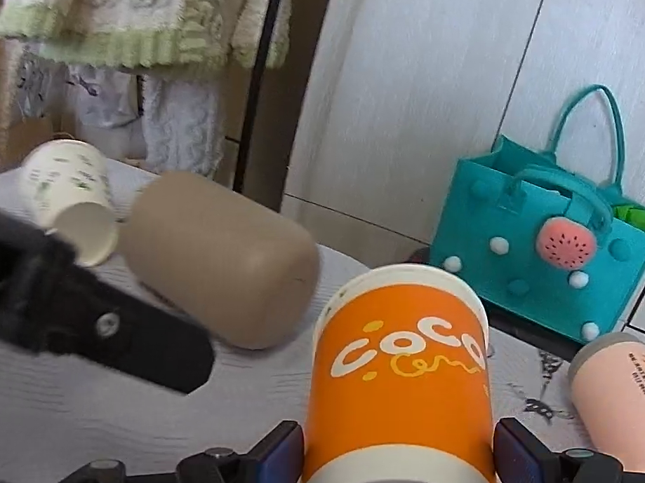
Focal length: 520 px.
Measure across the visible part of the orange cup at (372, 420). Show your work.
Real span ≈ 4.9 cm
Opposite edges: (307, 420), (491, 420)
Span in pixels = 491 − 307 = 184 px
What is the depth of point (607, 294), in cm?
68.6
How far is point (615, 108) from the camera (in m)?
0.696
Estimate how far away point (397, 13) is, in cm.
76.7
